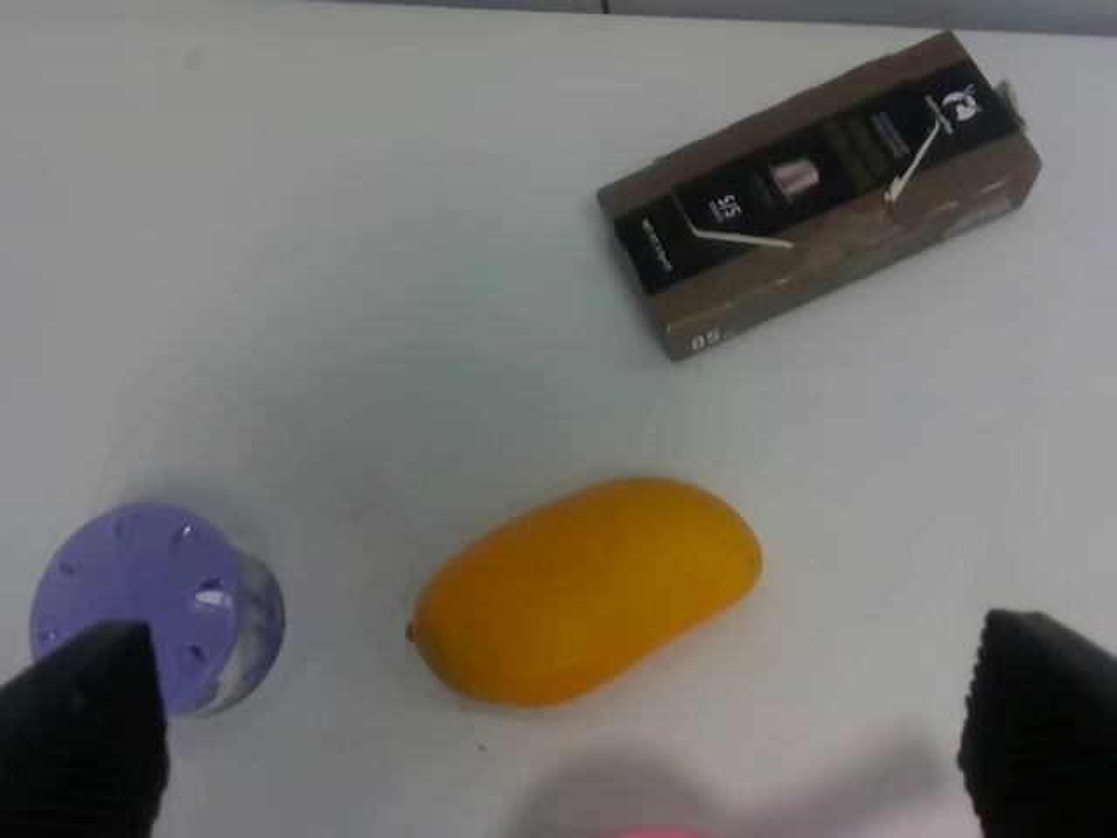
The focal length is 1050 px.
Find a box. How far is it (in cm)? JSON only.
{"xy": [819, 191], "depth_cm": 38.1}
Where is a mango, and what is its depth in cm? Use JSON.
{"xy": [587, 589], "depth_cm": 33.6}
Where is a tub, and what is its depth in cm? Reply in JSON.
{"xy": [157, 603], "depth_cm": 36.1}
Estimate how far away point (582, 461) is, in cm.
40.6
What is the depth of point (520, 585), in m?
0.338
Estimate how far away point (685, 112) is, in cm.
44.5
